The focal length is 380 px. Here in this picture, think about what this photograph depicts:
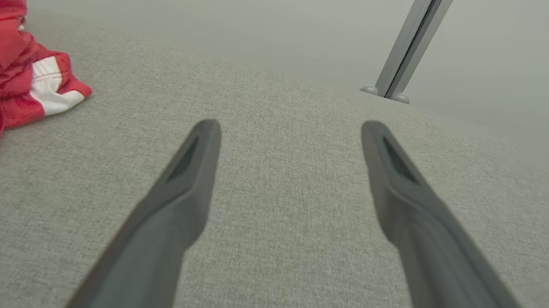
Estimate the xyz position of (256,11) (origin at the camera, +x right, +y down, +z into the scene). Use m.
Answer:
(-0.035, -0.267, 0.678)

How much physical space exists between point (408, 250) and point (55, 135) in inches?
10.24

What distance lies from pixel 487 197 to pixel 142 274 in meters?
0.331

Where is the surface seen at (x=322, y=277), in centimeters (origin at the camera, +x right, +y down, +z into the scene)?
(2.8, 7.2, 22.6)

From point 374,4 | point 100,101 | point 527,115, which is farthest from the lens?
point 527,115

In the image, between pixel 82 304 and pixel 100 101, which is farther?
pixel 100 101

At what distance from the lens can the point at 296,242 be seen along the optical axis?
0.240m

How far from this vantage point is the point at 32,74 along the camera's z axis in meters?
0.265

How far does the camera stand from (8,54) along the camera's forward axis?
0.244m

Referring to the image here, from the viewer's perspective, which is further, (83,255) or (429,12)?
(429,12)

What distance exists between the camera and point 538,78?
69.4cm

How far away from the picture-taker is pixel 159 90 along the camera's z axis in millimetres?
335

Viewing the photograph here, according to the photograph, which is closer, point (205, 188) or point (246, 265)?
point (205, 188)

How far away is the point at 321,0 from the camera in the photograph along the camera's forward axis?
64.9 cm

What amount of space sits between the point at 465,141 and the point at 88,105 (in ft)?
1.220

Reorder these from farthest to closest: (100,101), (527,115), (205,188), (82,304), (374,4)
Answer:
(527,115) → (374,4) → (100,101) → (205,188) → (82,304)

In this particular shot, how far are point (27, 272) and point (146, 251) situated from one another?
0.530 ft

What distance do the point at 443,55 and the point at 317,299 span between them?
24.93 inches

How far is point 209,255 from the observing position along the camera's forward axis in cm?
22.1

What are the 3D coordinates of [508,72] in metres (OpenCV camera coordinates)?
(0.469, -0.160, 0.698)

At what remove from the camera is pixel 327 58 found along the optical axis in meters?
0.720

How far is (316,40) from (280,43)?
0.071m

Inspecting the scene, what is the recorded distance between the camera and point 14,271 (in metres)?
0.194
